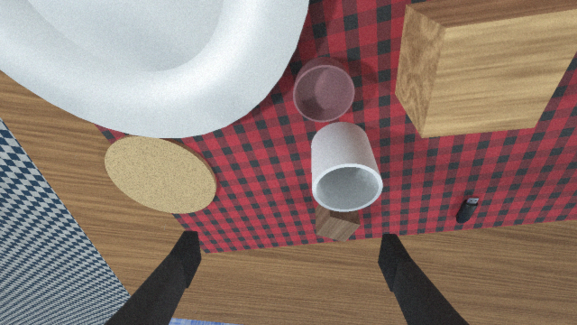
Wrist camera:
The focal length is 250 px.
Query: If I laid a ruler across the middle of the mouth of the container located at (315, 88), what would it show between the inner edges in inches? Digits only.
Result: 1.3
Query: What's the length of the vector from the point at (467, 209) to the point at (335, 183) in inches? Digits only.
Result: 5.1
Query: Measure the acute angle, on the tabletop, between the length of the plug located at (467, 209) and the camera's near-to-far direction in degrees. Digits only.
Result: 8
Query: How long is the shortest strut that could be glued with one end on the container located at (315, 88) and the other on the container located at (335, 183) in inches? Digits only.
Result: 0.5
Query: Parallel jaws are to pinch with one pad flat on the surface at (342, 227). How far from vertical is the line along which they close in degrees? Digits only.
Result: 0
